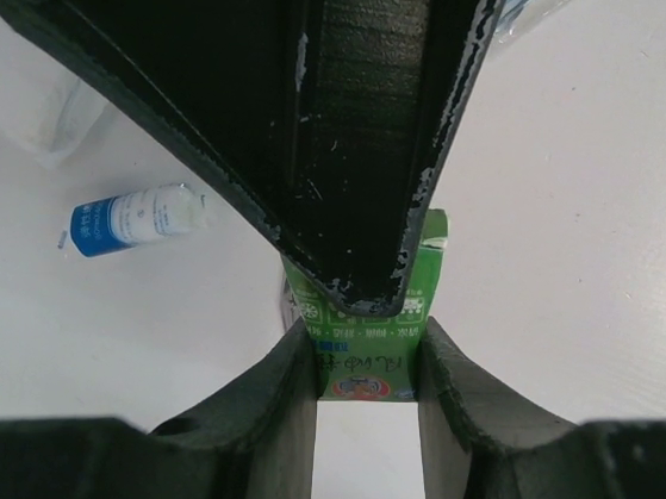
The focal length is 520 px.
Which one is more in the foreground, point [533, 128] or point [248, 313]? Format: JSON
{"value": "point [533, 128]"}
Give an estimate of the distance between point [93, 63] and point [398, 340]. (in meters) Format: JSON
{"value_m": 0.081}
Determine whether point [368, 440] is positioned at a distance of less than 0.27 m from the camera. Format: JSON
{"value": false}
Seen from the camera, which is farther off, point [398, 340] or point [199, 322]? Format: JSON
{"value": "point [199, 322]"}
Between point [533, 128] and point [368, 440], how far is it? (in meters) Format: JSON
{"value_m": 0.227}
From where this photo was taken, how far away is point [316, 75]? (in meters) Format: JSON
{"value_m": 0.078}
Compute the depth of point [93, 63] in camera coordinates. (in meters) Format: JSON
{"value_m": 0.069}
